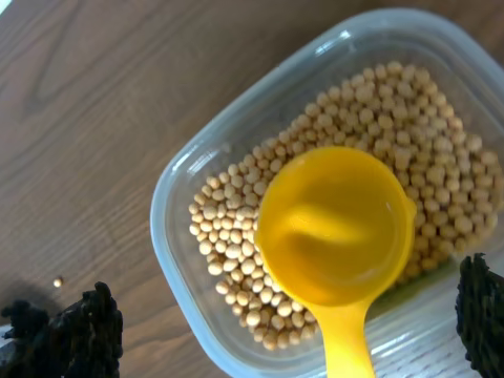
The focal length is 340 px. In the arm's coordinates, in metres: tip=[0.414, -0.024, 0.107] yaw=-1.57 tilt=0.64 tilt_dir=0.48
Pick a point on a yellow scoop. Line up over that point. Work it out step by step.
Yellow scoop: at (334, 234)
Spot straight below the gripper: (311, 288)
Offset right in the picture ~ 0.007 m
Offset up in the picture ~ 0.021 m
Picture right, in the arm's axes = (cos(yaw), sin(yaw)) = (cos(-1.57), sin(-1.57)) = (0.001, -1.000)
Picture up, in the arm's axes = (-sin(yaw), cos(yaw)) = (1.000, 0.001)
Move = offset right * picture right + offset up * picture up = 0.007 * (0.001, -1.000) + 0.021 * (1.000, 0.001) = (0.021, -0.007) m
Target = tip + move = (0.414, -0.024) + (0.021, -0.007) = (0.435, -0.031) m
Distance to move = sqrt(0.021**2 + (-0.007)**2) = 0.022 m
Lined up before the move (within 0.02 m)? 0.022 >= 0.02, so no
